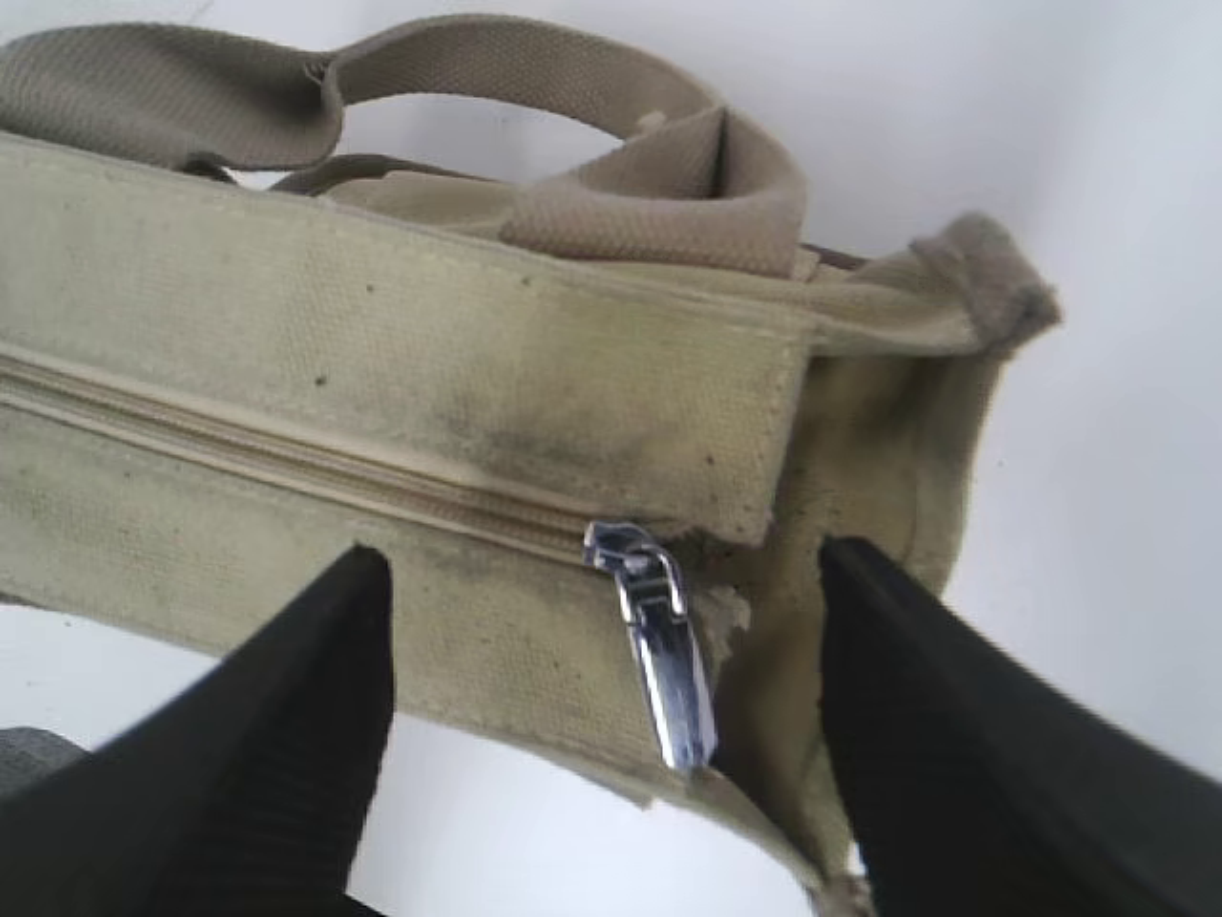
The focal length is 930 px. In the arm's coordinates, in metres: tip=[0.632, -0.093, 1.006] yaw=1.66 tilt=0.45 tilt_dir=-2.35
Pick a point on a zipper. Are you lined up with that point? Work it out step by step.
Zipper: pixel (41, 390)
Spot straight below the gripper: (646, 579)
Offset right in the image: about -0.117 m
Offset up in the image: about 0.027 m
Image right, in the arm's axes = (cos(yaw), sin(yaw)) = (cos(1.66), sin(1.66)) = (-0.089, 0.996)
Image up, in the arm's axes = (-sin(yaw), cos(yaw)) = (-0.996, -0.089)
Move = offset right * image right + offset up * image up = -0.117 * (-0.089, 0.996) + 0.027 * (-0.996, -0.089) = (-0.016, -0.119) m
Target = tip + move = (0.632, -0.093) + (-0.016, -0.119) = (0.616, -0.212) m
Length of the move = sqrt((-0.016)^2 + (-0.119)^2) = 0.120 m
Lined up (within 0.02 m)? 0.120 >= 0.02, so no
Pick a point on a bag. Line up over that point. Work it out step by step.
Bag: pixel (447, 371)
Spot straight below the gripper: (646, 579)
Offset right in the image: about -0.036 m
Offset up in the image: about 0.030 m
Image right, in the arm's axes = (cos(yaw), sin(yaw)) = (cos(1.66), sin(1.66)) = (-0.089, 0.996)
Image up, in the arm's axes = (-sin(yaw), cos(yaw)) = (-0.996, -0.089)
Move = offset right * image right + offset up * image up = -0.036 * (-0.089, 0.996) + 0.030 * (-0.996, -0.089) = (-0.027, -0.039) m
Target = tip + move = (0.632, -0.093) + (-0.027, -0.039) = (0.605, -0.132) m
Length of the move = sqrt((-0.027)^2 + (-0.039)^2) = 0.047 m
Already lined up (within 0.02 m)? 0.047 >= 0.02, so no
